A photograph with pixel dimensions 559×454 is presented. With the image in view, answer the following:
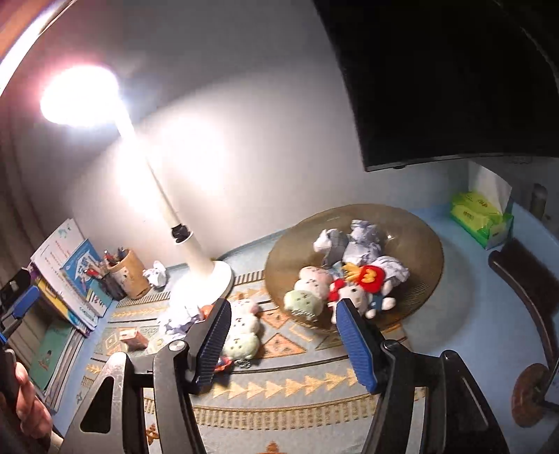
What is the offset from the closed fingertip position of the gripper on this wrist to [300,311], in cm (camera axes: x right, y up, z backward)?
(2.3, -4.7, -14.3)

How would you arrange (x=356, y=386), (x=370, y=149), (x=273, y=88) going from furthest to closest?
(x=273, y=88) → (x=370, y=149) → (x=356, y=386)

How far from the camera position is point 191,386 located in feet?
0.197

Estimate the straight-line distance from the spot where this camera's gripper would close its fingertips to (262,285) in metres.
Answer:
0.285

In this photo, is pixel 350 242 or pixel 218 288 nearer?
pixel 350 242

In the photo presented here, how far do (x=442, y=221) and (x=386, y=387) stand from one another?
475 mm

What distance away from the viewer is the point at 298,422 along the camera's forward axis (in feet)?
0.634

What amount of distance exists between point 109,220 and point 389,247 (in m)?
0.683

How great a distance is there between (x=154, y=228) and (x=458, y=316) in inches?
25.61

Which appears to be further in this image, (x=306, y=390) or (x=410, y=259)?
(x=410, y=259)

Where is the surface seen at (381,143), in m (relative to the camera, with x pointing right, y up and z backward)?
(0.148, 0.157, -0.270)

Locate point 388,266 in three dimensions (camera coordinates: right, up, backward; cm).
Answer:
(15.1, -2.6, -27.9)

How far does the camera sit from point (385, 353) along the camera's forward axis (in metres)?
0.071

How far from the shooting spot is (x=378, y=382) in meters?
0.060

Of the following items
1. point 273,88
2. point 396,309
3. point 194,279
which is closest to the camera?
point 396,309

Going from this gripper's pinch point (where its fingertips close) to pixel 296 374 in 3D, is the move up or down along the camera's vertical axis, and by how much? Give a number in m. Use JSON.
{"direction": "down", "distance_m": 0.130}

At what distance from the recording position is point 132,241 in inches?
19.61

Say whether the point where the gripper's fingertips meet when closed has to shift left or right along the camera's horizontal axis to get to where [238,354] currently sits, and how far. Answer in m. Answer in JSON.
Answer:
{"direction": "left", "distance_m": 0.062}

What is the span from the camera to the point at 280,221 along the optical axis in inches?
18.65

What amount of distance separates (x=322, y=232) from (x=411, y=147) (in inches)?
8.46

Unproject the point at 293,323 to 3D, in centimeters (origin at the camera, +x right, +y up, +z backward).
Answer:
(1.7, -11.7, -31.9)

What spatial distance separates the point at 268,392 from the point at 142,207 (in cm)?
48.2

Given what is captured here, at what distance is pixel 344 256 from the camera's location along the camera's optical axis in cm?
35.5

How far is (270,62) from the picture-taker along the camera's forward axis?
11.06 inches

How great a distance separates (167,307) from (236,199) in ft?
0.965

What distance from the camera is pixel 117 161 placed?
0.372m

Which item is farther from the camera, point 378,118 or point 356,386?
point 378,118
